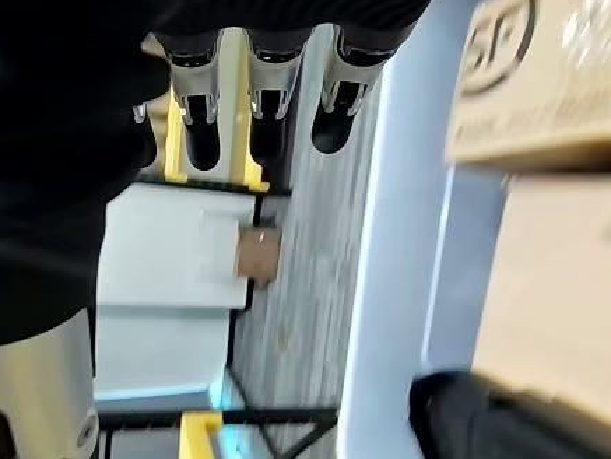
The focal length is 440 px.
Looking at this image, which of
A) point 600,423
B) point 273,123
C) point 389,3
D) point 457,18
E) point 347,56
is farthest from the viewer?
point 457,18

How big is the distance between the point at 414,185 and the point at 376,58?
330mm

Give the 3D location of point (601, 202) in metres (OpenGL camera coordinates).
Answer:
(0.197, 0.018, -0.330)

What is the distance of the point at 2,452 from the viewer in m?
0.065

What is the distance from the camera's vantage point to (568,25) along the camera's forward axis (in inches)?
12.17

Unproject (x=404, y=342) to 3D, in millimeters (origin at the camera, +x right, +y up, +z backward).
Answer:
(101, -117, -475)

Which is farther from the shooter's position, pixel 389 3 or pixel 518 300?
pixel 518 300

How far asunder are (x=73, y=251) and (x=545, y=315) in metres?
0.378

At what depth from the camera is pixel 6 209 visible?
0.050 metres

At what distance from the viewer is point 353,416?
0.493 meters

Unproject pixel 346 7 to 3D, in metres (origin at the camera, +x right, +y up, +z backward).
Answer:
(0.007, 0.042, -0.086)

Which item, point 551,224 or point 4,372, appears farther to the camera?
point 551,224

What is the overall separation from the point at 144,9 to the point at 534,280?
382 mm

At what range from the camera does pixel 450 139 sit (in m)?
0.403

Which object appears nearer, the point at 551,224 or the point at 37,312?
the point at 37,312

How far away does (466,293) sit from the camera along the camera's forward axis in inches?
18.52

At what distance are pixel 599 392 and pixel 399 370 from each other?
188 mm

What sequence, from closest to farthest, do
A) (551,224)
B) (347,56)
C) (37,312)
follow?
1. (37,312)
2. (347,56)
3. (551,224)

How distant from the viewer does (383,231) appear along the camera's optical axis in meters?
0.453

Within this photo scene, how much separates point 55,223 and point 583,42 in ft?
1.101

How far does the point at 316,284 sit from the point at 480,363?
100.0cm

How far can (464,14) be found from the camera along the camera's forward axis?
0.406 metres

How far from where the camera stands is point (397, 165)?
17.45 inches
